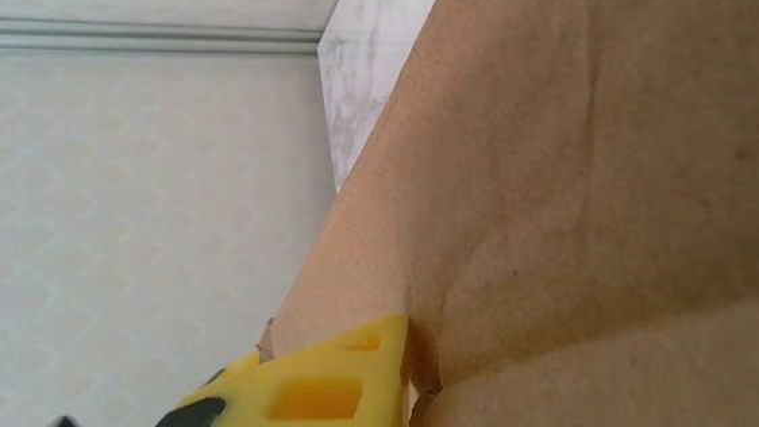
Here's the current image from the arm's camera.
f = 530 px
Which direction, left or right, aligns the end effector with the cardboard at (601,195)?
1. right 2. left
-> 1
